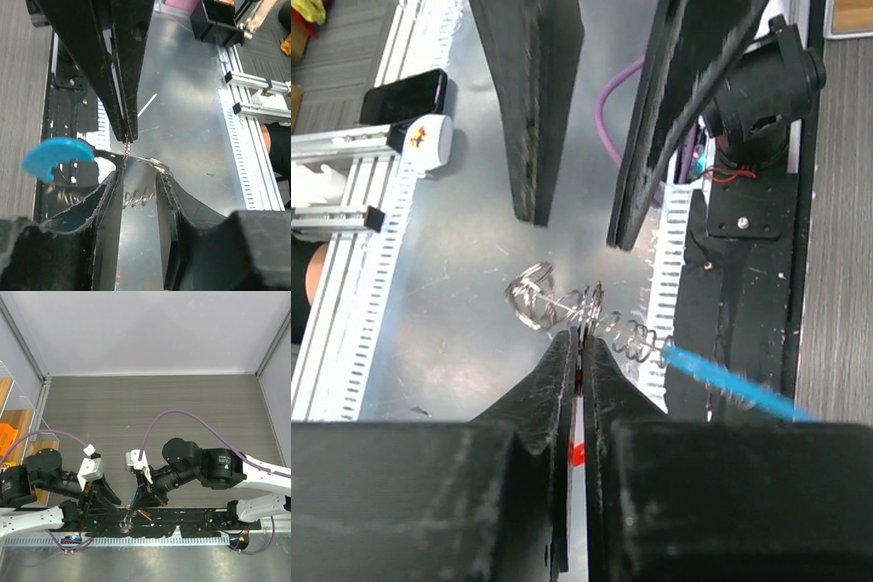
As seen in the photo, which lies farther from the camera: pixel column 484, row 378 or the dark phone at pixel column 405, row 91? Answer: the dark phone at pixel column 405, row 91
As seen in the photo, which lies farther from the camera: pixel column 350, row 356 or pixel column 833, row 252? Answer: pixel column 350, row 356
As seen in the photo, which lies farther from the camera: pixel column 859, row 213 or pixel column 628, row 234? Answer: pixel column 859, row 213
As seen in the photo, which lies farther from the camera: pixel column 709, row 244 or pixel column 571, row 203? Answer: pixel column 571, row 203
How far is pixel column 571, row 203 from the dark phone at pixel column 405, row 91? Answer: 0.314 meters
